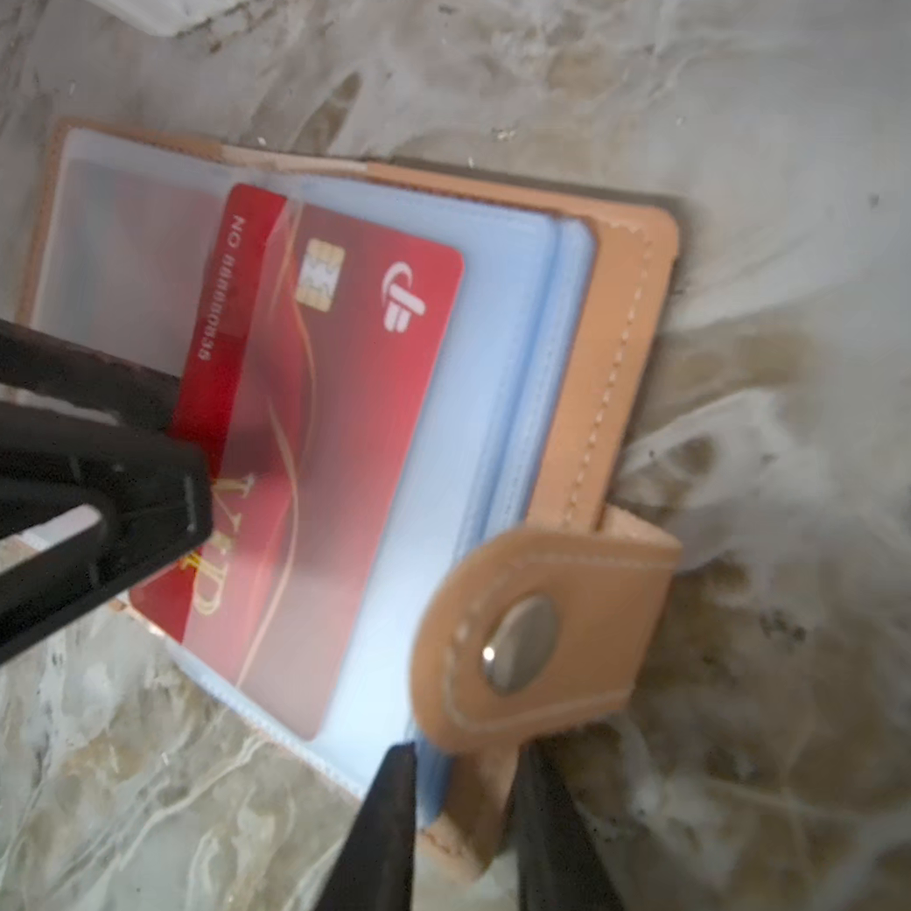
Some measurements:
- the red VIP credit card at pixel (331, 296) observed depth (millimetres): 103
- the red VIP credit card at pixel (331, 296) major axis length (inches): 3
